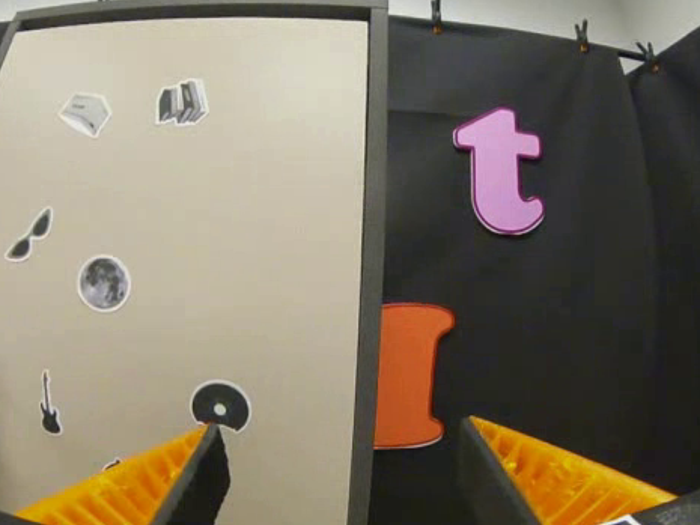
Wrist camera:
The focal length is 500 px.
Is the shut cabinet door seen at (166, 334) in excess of 42 cm from the lens? Return a boolean.
False
does the camera sit more than 50 cm from the spot at (29, 360)
Return a boolean.
False
Which one is deeper in the image, the spot at (434, 321) or the spot at (76, 50)?
The spot at (434, 321)
Depth of the spot at (203, 6) from the viewer?
25.9 cm
Depth of the spot at (346, 26) from the viewer?
26.7 cm
The spot at (577, 427) closer than 20 cm to the lens? Return a boolean.
False
What's the distance to the spot at (399, 254) from the camera position?
60.8 cm
Please estimate how far the shut cabinet door seen at (166, 334) lies from the spot at (399, 254).
40.5 cm
